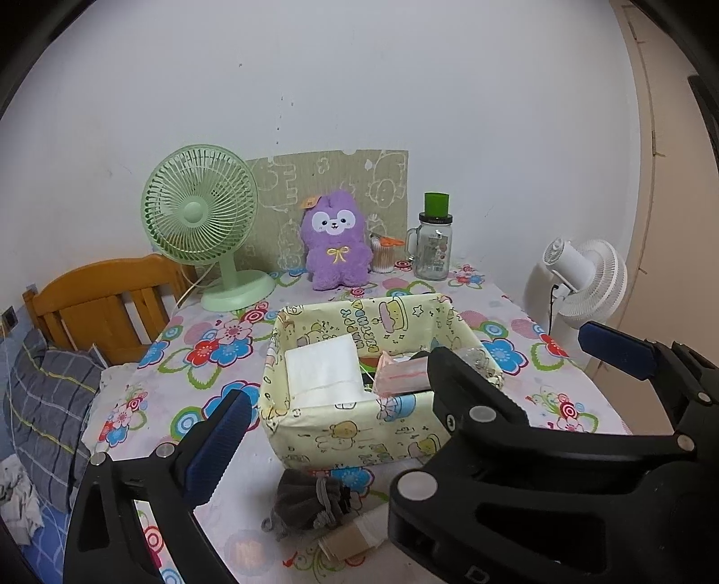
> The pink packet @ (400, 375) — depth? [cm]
24.5
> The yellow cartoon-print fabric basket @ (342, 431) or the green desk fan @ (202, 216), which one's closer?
yellow cartoon-print fabric basket
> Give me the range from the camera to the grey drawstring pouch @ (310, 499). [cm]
17.5
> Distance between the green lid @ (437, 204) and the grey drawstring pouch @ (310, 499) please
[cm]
53.1
